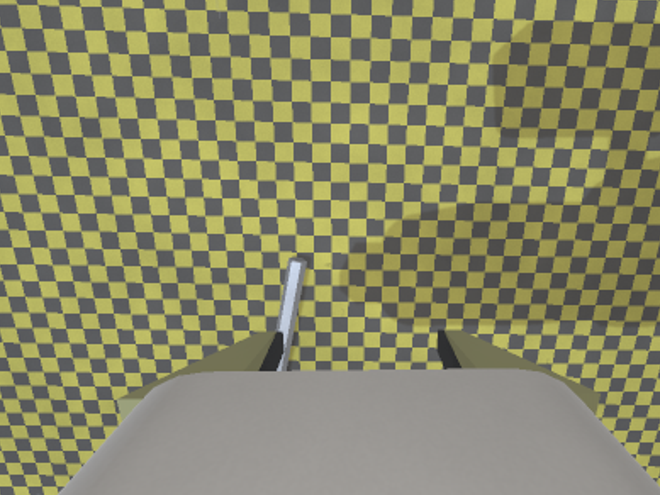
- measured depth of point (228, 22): 159 millimeters
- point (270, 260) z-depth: 182 millimeters
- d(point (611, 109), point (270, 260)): 178 millimeters
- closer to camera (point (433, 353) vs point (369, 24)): point (369, 24)
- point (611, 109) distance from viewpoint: 151 millimeters
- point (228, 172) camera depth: 174 millimeters
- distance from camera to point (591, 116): 153 millimeters
